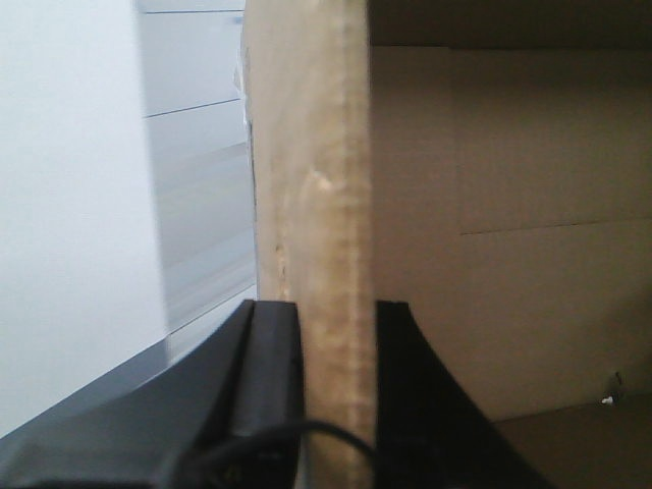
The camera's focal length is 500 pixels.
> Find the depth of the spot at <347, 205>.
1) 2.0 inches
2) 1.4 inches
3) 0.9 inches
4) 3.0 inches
4
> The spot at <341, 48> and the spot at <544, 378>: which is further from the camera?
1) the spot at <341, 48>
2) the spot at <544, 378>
2
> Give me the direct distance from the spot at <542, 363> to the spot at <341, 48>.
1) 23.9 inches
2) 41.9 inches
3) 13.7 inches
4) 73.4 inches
3
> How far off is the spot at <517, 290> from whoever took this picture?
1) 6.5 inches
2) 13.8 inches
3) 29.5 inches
2
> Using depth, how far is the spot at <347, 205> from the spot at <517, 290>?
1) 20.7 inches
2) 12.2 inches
2
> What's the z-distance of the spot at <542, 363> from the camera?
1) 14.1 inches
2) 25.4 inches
1
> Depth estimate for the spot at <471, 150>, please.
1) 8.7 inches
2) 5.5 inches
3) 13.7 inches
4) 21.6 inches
3
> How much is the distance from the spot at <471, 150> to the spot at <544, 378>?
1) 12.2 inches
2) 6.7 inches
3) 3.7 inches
2
